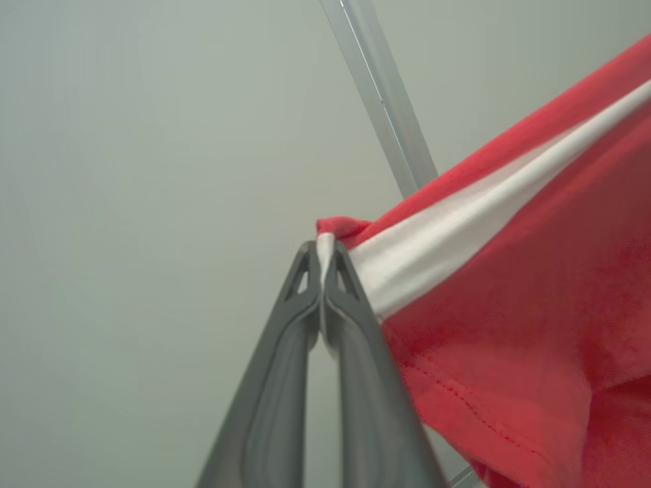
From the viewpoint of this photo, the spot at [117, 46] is 39.6 cm away.
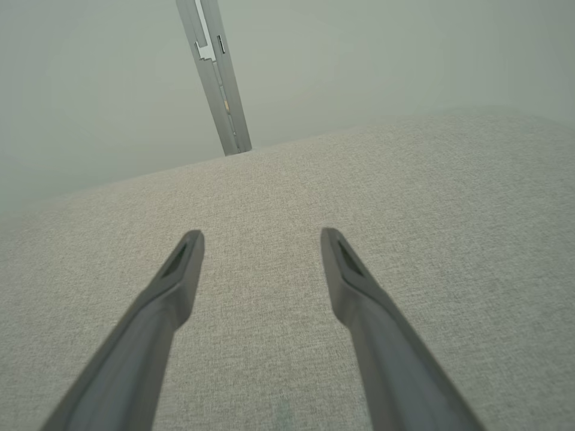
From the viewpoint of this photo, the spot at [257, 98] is 68.9 cm away.
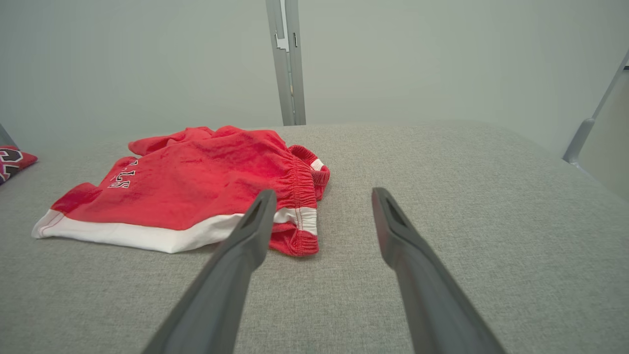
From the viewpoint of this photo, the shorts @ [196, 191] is 24.0 cm away.
